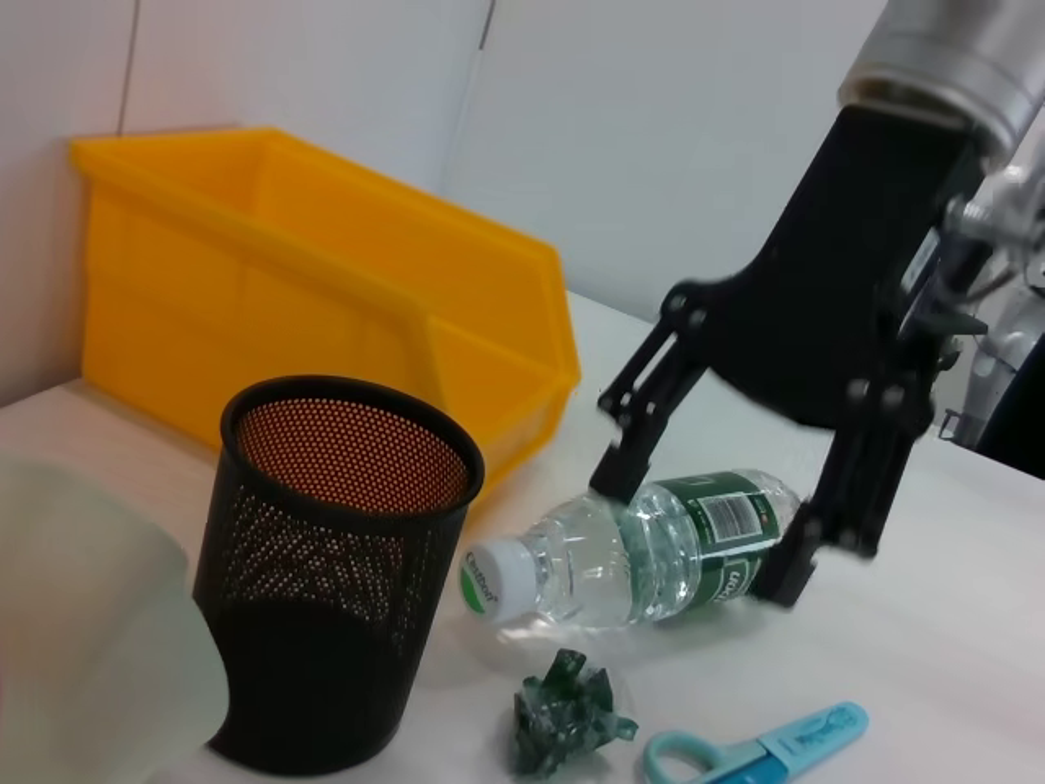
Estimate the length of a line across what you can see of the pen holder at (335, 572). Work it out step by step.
Actual span ≈ 7.6 cm
Edge pixels: (200, 558), (440, 597)
Span in pixels = sqrt((440 - 200)^2 + (597 - 558)^2) = 243 px
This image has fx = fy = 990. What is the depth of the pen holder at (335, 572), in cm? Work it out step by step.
Depth = focal length * actual span / span in pixels = 990 * 7.6 / 243 = 31.0 cm
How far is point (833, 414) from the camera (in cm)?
30.9
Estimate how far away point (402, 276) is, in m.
0.534
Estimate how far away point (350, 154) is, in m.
0.685
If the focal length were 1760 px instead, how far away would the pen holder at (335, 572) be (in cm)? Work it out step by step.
Depth = focal length * actual span / span in pixels = 1760 * 7.6 / 243 = 55.0 cm
